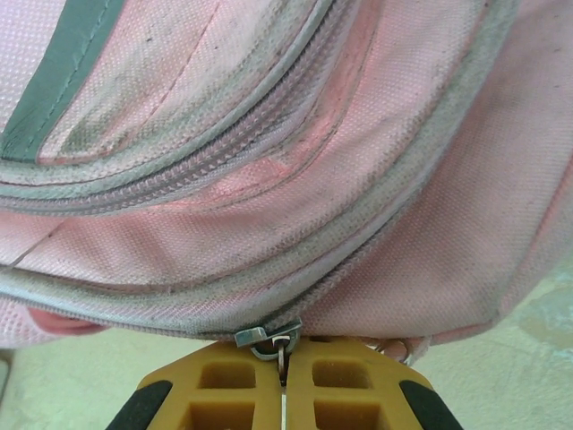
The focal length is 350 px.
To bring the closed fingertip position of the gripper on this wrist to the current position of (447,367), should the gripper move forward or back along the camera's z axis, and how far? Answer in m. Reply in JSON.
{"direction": "forward", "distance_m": 0.071}

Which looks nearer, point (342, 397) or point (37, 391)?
point (342, 397)

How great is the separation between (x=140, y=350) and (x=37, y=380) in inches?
3.59

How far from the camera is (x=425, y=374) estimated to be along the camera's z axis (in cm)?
16.7

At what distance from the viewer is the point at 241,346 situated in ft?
0.250

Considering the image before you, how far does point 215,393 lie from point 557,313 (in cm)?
16.3

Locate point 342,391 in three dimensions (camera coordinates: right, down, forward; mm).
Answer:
(10, 31, 61)

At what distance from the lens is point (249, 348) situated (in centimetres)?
7.6

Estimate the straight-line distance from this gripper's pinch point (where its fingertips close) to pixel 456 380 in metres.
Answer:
0.114

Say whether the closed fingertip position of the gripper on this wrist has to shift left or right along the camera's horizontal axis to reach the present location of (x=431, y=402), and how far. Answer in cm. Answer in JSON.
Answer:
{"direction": "right", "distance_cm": 2.4}

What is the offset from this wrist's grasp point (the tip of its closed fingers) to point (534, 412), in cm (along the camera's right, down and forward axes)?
(10.8, 5.2, 5.8)

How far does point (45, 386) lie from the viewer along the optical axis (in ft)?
0.793

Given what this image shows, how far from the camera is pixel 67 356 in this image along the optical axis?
9.43 inches

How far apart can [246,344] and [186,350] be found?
6.04 inches

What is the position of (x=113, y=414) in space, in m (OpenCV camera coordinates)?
(-0.108, 0.127, 0.220)

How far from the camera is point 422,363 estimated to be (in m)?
0.169

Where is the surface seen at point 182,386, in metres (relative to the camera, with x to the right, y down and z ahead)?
(-0.018, 0.031, 0.062)

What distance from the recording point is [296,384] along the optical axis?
62mm

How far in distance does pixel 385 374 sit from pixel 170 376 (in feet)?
0.132

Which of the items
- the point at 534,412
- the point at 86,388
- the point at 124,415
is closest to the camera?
the point at 124,415

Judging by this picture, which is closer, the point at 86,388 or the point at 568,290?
the point at 568,290

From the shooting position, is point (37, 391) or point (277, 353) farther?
point (37, 391)

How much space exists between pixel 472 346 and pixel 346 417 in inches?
5.16

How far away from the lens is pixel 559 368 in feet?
0.496

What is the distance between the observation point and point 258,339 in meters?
0.079

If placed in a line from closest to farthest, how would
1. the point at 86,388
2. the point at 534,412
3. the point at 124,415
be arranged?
the point at 124,415 → the point at 534,412 → the point at 86,388

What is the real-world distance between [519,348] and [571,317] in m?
0.025
